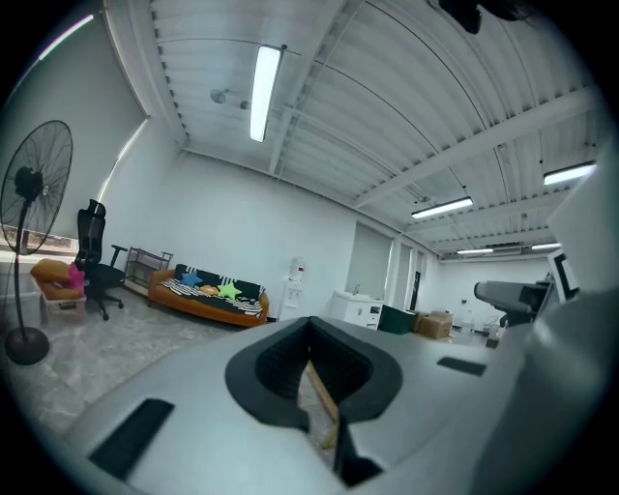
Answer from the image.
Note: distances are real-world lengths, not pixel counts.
[request] Can you estimate how far the spot at pixel (x=382, y=205) is from the spot at pixel (x=236, y=300)?
[reply] around 11.3 ft
[request] What's the z-distance of the spot at pixel (x=358, y=238) from the camera?
[reply] around 11.3 ft
[request] Identify the one closer to the camera: the spot at pixel (x=178, y=300) or the spot at pixel (x=236, y=300).
[reply] the spot at pixel (x=178, y=300)
[request] What is the true 3D distance from the spot at pixel (x=253, y=268) to the spot at pixel (x=230, y=218)?
[reply] around 3.1 ft
